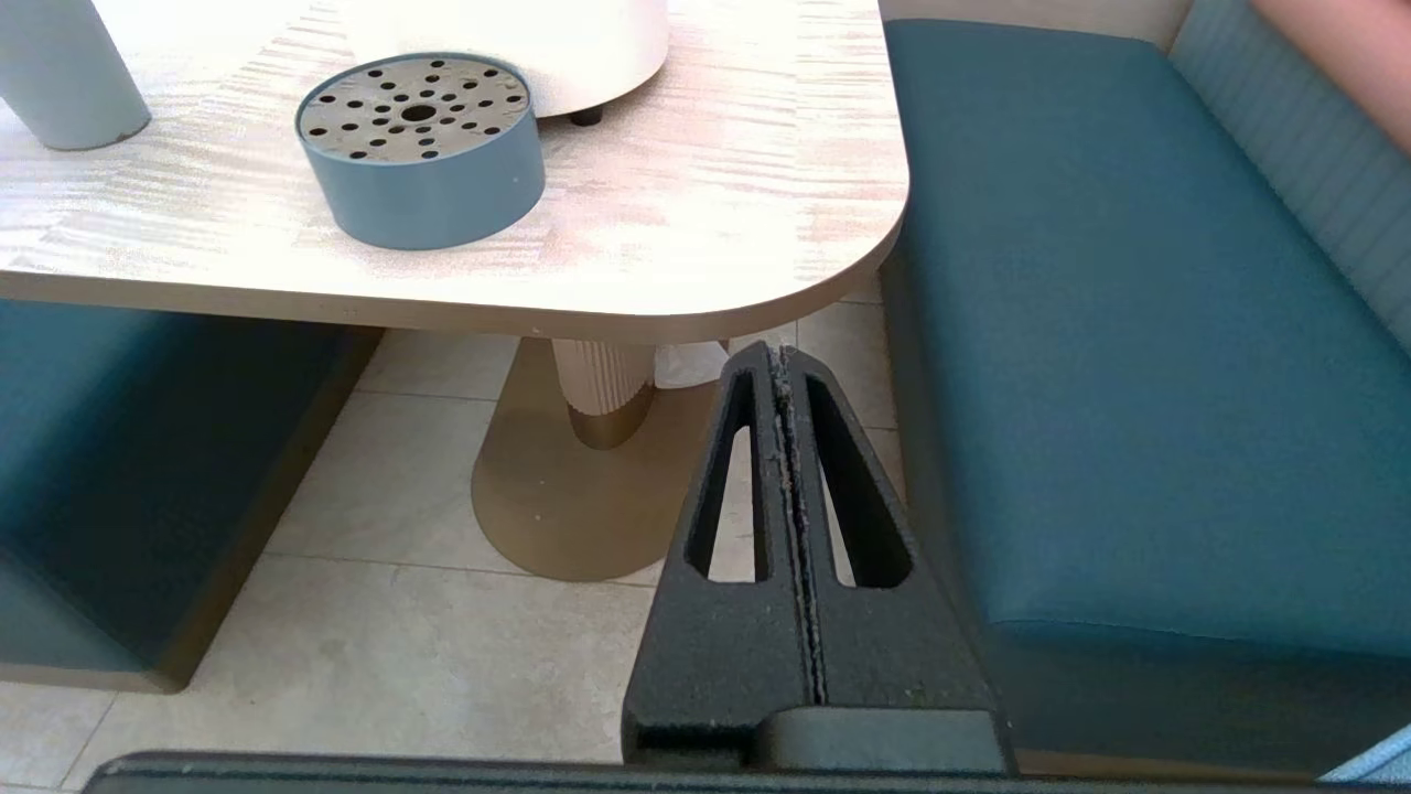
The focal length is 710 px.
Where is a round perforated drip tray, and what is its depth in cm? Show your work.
Position in the image: (413, 108)
Opposite edges: (300, 130), (525, 89)
Size in the image = sqrt((525 - 300)^2 + (130 - 89)^2) = 229 px
True size ≈ 11.6 cm
Distance = focal length * true size / size in the image = 710 * 11.6 / 229 = 36.0 cm
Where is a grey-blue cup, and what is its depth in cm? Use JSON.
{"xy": [71, 92], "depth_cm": 41.2}
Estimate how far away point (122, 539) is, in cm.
76.7
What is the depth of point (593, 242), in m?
0.383
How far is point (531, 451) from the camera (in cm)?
118.8
